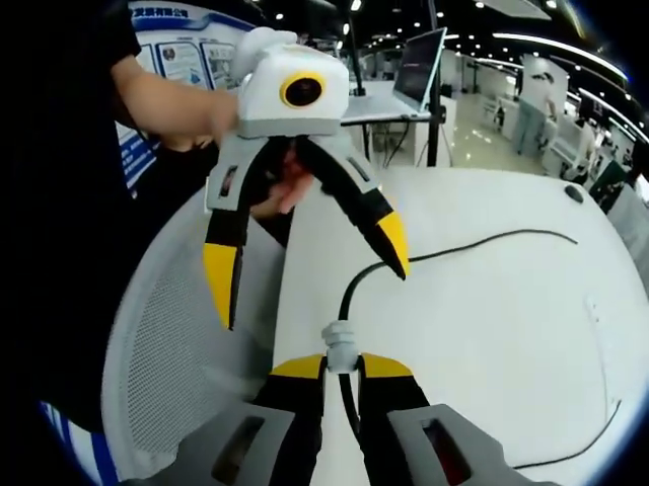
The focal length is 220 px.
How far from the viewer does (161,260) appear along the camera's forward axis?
0.686 feet

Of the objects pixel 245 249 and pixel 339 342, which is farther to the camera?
pixel 245 249

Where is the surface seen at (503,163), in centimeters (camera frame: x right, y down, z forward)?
(224.2, -117.2, 200.3)

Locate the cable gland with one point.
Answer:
[342,344]

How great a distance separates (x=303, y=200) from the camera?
1.510 ft

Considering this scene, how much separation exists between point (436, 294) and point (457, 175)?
36.5cm

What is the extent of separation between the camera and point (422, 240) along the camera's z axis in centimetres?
34.3

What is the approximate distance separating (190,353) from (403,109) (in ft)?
2.076

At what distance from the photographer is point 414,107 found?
1.369ft

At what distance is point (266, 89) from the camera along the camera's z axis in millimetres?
93

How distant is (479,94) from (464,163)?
308.4 centimetres

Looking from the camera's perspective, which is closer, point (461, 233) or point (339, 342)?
point (339, 342)

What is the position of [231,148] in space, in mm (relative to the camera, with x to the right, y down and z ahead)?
(-71, -72, 125)

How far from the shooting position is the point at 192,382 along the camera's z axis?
18.7 cm

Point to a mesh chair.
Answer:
(172, 344)

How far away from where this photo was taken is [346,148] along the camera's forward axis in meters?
0.155

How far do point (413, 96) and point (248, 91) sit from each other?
20.27 inches

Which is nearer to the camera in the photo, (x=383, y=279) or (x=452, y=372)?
(x=452, y=372)

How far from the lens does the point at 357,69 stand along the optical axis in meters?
0.997
